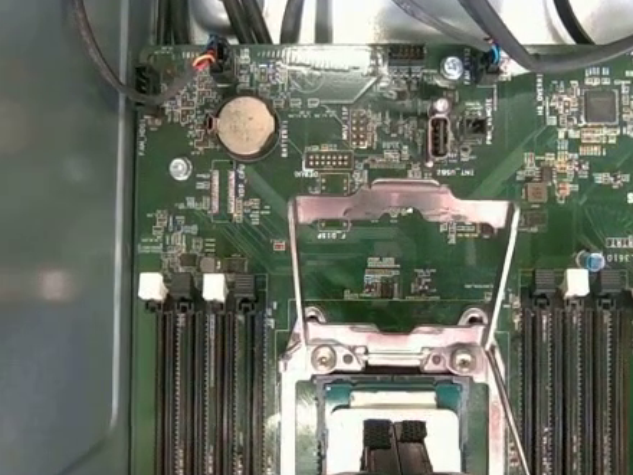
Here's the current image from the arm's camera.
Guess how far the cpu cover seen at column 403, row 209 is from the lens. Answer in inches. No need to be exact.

8 inches

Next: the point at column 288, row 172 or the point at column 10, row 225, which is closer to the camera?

the point at column 10, row 225

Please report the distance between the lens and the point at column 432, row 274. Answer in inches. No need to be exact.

8 inches

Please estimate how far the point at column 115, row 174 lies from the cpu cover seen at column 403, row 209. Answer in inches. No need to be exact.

4 inches

